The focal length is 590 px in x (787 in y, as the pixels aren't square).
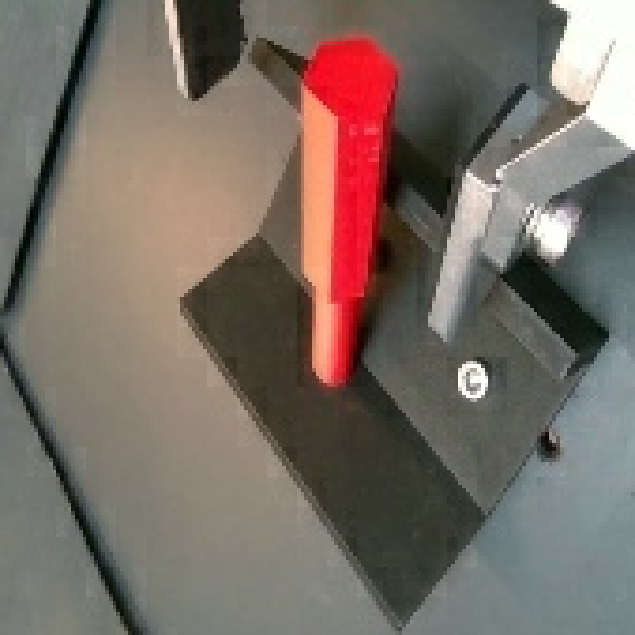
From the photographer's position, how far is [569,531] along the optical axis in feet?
0.616

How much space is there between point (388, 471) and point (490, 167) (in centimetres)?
11.6

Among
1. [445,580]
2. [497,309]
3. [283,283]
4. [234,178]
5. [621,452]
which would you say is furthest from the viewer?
[234,178]

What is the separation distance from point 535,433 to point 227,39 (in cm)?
12.8

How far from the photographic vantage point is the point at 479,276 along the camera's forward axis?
4.35 inches

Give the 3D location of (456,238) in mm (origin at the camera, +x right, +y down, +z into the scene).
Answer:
(25, -11, 109)

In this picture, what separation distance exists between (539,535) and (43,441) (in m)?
0.283

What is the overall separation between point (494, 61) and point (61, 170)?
0.815ft

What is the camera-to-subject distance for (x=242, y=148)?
0.836ft

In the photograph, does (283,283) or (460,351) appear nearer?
(460,351)

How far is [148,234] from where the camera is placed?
0.292 m

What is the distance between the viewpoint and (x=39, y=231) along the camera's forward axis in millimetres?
347

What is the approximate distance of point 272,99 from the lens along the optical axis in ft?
0.802

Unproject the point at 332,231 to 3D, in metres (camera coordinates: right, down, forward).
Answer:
(0.004, -0.017, 0.152)

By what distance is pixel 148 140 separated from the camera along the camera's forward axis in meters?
0.289

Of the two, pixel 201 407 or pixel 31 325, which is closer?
pixel 201 407

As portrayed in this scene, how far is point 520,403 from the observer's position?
0.615ft

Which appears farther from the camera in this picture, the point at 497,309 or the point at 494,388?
the point at 494,388

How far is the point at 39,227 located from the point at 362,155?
27.8cm

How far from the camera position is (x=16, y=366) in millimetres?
368

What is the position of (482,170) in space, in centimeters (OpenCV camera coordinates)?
(2.8, -1.9, 9.9)

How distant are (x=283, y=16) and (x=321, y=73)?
0.119 metres

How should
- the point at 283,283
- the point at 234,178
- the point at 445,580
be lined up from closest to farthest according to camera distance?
the point at 445,580
the point at 283,283
the point at 234,178
